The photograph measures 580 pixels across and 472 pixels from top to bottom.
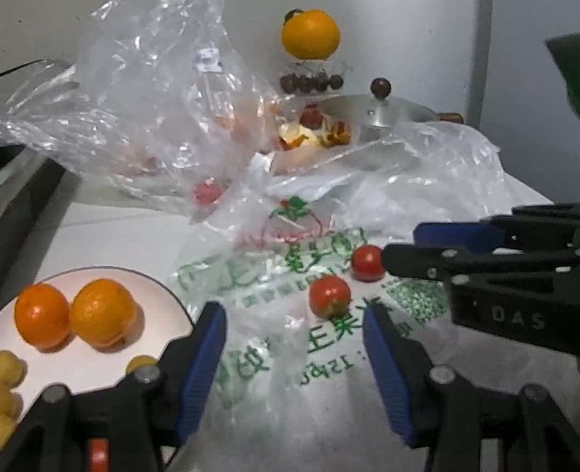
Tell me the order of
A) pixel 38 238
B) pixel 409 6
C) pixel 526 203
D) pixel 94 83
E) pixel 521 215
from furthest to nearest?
pixel 409 6, pixel 526 203, pixel 38 238, pixel 94 83, pixel 521 215

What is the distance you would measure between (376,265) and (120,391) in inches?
7.86

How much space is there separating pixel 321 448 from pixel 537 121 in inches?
24.59

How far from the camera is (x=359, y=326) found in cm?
21.2

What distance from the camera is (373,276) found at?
0.783 feet

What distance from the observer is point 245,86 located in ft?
1.106

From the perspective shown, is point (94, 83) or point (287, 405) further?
point (94, 83)

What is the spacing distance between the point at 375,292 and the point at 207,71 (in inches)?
10.63

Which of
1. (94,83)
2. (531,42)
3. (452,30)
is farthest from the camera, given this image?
(452,30)

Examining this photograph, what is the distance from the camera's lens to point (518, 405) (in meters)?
0.057

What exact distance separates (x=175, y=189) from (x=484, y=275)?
29.6cm

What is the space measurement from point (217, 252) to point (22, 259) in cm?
22.9

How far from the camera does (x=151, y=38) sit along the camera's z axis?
24.9 cm

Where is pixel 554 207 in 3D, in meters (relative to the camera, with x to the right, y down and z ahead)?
(0.155, -0.016, 0.148)

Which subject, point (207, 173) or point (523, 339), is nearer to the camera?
point (523, 339)

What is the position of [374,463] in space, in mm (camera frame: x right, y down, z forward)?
(42, 114, 134)

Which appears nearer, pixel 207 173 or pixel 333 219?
pixel 333 219

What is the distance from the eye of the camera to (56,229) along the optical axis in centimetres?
31.1

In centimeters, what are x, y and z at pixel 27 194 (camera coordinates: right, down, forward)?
(-27.9, -4.3, 26.9)

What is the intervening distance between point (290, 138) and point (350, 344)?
0.335 meters

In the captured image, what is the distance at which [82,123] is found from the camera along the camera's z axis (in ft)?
1.029

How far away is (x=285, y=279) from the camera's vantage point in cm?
24.9

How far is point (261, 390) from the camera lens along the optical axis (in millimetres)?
173
